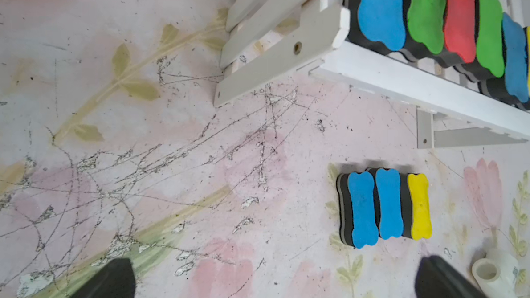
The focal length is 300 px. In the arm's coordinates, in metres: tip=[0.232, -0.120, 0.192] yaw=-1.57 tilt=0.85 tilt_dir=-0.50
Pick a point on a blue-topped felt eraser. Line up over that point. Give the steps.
Blue-topped felt eraser: pixel (359, 181)
Where the gripper would land: (172, 222)
Gap right in the image ~ 0.188 m
Gap up in the image ~ 0.031 m
Image right, in the arm's axes = (cos(yaw), sin(yaw)) = (cos(-1.57), sin(-1.57)) = (0.001, -1.000)
Image up, in the arm's axes = (-sin(yaw), cos(yaw)) = (1.000, 0.001)
Move = gap right * image right + gap up * image up = 0.188 * (0.001, -1.000) + 0.031 * (1.000, 0.001) = (0.031, -0.188) m
Goal = tip + move = (0.232, -0.120) + (0.031, -0.188) = (0.263, -0.308) m
Length of the move = sqrt(0.031**2 + (-0.188)**2) = 0.191 m
Lined up before moving (within 0.02 m)? 0.191 >= 0.02, so no
